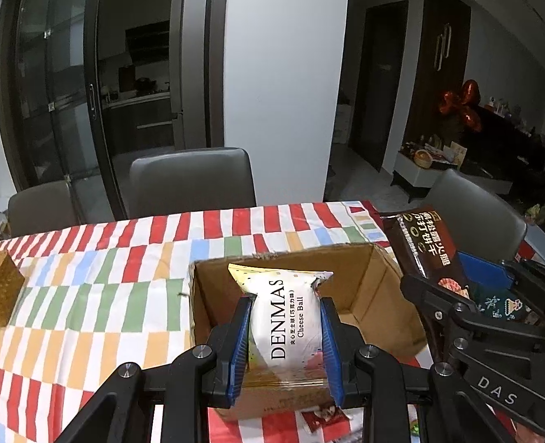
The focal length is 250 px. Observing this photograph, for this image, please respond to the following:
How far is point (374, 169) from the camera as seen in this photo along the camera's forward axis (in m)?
2.773

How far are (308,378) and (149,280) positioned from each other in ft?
1.364

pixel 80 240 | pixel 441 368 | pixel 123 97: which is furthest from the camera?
pixel 123 97

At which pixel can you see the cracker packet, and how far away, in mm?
(424, 243), 142 mm

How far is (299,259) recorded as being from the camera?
0.289 metres

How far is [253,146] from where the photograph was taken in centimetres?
130.8

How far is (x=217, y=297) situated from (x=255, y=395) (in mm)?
148

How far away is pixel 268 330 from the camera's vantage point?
9.6 centimetres

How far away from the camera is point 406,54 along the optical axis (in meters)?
1.840

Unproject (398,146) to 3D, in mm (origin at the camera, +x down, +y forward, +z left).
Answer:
(-787, 2284, -1275)

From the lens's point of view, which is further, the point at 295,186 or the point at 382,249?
the point at 295,186

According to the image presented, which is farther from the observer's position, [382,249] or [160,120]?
[160,120]

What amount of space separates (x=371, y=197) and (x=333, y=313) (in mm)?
2317

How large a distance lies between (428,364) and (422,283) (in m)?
0.297

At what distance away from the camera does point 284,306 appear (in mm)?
101

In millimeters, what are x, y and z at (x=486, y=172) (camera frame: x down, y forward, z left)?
(-607, 2027, -2352)

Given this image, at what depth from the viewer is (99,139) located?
1170 mm

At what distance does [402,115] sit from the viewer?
2.146 m

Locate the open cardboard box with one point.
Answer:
[374, 284]
